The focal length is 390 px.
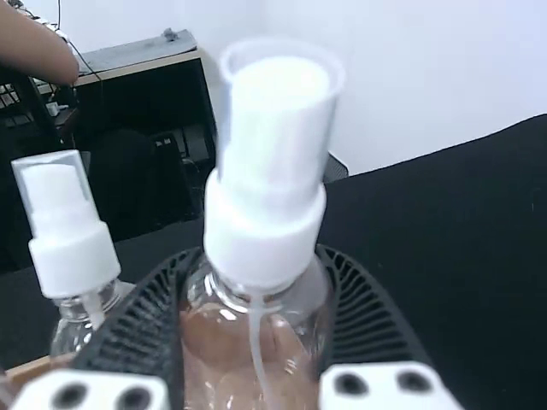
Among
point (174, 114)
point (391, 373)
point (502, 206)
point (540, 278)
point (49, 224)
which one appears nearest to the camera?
point (391, 373)

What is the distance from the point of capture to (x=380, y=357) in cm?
9.1

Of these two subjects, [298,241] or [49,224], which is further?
[49,224]

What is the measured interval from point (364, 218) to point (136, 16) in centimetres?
129.8

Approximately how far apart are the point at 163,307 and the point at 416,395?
0.06 metres

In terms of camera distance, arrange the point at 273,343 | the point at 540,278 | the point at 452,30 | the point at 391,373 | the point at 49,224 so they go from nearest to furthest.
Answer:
the point at 391,373 < the point at 273,343 < the point at 49,224 < the point at 540,278 < the point at 452,30

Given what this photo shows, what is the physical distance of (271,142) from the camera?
82 mm

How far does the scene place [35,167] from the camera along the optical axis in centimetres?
13.1

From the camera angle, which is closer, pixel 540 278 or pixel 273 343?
pixel 273 343

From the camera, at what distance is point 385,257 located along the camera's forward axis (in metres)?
0.29

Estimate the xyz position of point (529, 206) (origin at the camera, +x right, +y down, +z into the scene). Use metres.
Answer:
(0.201, 0.004, 0.300)

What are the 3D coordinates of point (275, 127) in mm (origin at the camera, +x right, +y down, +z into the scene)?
(1, -15, 81)

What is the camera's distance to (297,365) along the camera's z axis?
0.11 m

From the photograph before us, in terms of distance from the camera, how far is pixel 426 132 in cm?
73.6

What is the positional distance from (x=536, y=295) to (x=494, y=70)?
16.10 inches

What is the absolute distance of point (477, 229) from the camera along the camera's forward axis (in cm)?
29.4

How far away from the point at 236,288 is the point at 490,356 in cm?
17.4

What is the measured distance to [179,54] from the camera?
4.254 ft

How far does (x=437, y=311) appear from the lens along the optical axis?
0.782ft

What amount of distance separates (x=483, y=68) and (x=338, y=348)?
577 millimetres

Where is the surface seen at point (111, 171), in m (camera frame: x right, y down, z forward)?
(-0.416, -0.079, 1.032)

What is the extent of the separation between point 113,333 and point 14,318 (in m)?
0.23

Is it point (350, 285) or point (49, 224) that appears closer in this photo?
point (350, 285)
